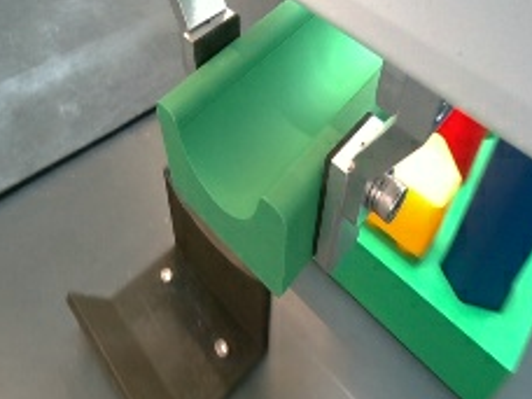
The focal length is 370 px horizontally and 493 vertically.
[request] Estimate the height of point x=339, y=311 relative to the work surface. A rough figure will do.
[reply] ~0 cm
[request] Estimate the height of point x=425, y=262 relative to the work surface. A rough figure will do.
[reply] ~5 cm
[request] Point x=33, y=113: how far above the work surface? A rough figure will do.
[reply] ~4 cm
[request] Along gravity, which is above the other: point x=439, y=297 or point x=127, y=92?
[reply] Point x=439, y=297
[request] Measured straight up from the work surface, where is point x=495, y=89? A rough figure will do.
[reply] ~23 cm
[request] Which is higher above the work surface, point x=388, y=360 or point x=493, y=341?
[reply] Point x=493, y=341
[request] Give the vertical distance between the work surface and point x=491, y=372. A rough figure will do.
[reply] ~4 cm
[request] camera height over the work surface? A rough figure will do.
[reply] ~26 cm
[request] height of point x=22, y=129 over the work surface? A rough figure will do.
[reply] ~3 cm
